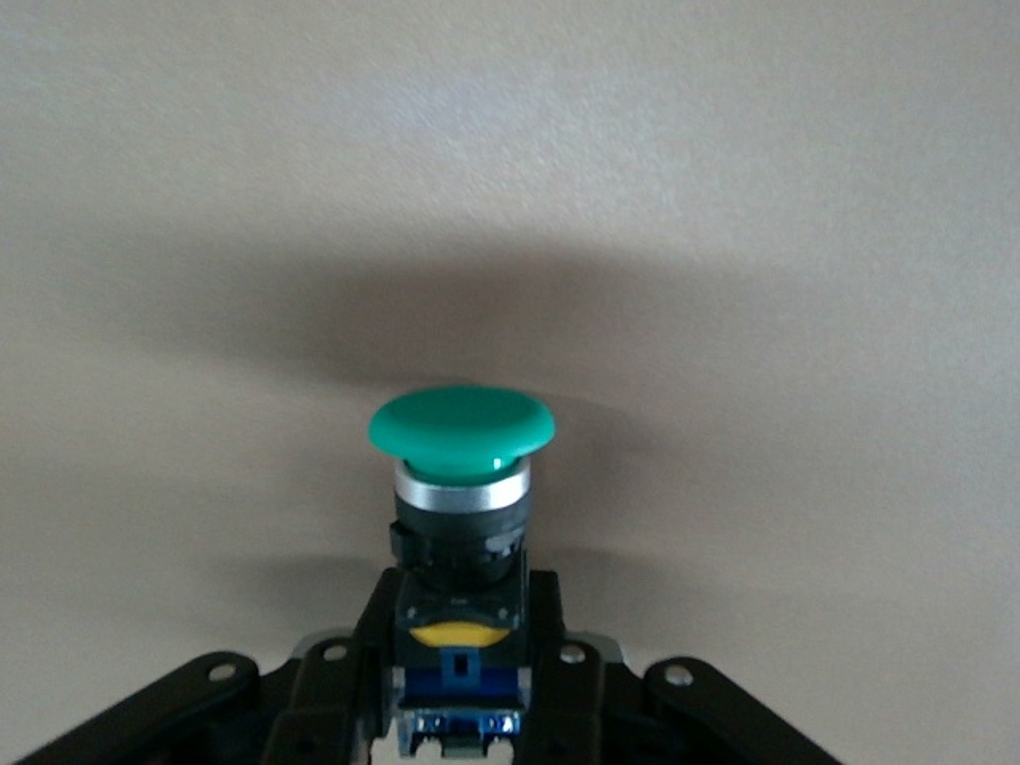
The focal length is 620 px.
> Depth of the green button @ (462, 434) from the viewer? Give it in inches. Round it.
5 inches
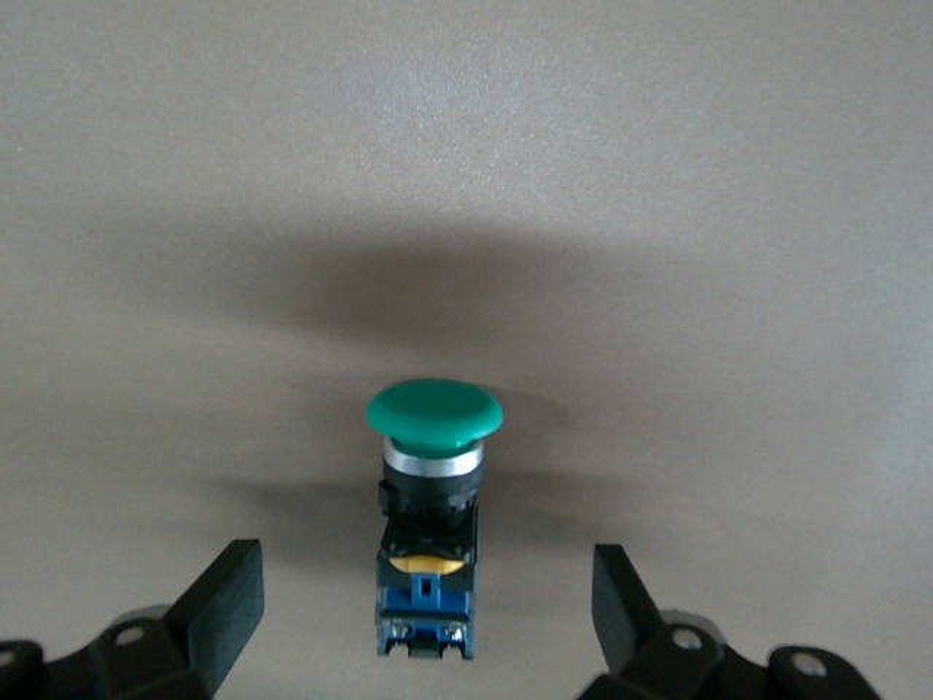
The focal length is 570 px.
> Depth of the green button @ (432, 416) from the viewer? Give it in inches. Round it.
6 inches
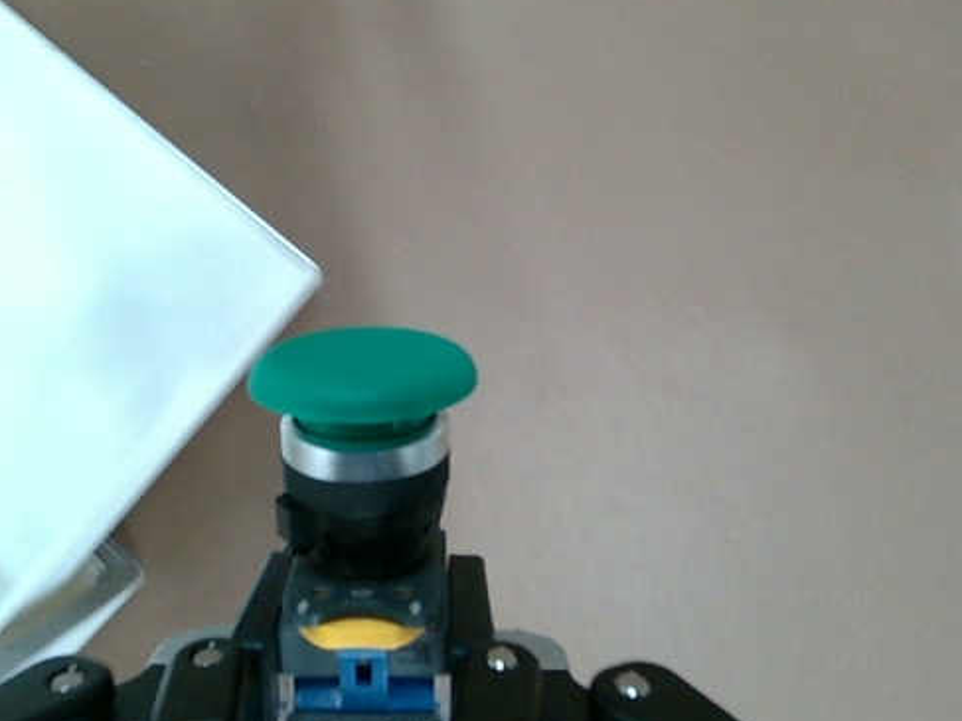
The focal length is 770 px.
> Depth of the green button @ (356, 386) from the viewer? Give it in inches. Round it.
5 inches
